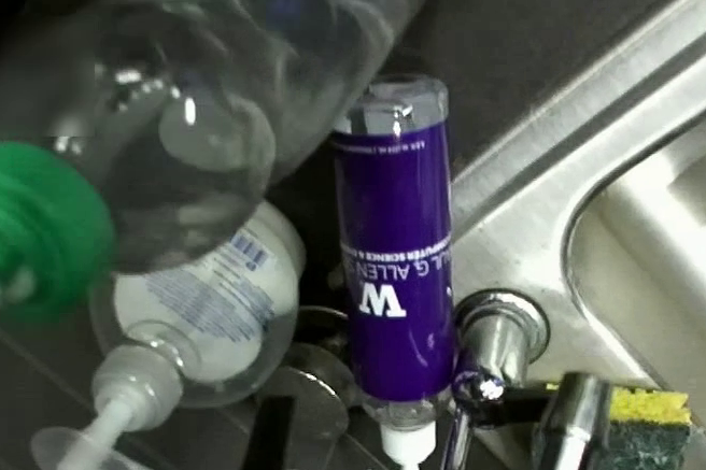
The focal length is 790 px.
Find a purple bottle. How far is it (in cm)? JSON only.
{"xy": [391, 129], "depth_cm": 29.3}
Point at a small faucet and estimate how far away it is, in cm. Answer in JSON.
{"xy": [500, 323], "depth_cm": 37.2}
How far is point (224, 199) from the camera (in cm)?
16.6
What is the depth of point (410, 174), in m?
0.301
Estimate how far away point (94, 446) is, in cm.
26.4
